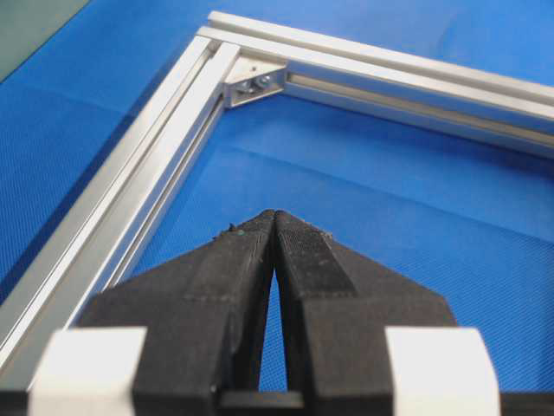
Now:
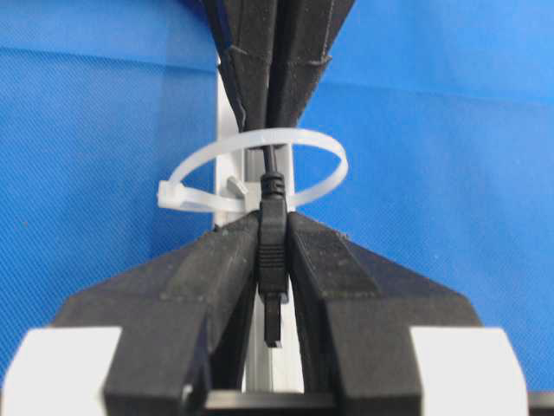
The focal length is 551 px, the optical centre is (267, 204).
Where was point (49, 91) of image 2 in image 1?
[490, 259]
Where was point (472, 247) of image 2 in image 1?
out of view
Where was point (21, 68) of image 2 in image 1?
[463, 232]
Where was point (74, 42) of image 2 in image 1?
[505, 217]
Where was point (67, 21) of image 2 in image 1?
[495, 195]
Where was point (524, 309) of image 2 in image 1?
out of view
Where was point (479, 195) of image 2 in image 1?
out of view
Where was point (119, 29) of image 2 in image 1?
[542, 210]
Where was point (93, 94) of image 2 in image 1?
[528, 270]
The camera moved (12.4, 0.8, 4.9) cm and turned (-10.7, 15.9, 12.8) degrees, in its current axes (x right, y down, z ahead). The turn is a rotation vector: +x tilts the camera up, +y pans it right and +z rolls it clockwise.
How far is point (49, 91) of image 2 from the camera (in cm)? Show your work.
In image 1: (490, 259)
Lens distortion: small
Corrected for the turn = (490, 259) rotated by (10.7, -15.9, -12.8) degrees = (323, 125)
Disparity in x = 323 - 49 = 274 px
Pixels from centre = 323 - 267 = 56 px
Depth = (focal length · move right - pixels from centre · move ahead) / disparity = (551 · 12.4 - 56 · 4.9) / 274 = (6832.4 - 274.4) / 274 = 6558 / 274 = 23.9 cm
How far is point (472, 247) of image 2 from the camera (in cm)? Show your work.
In image 1: out of view, so can't triangulate
Estimated depth ≈ 23.0 cm
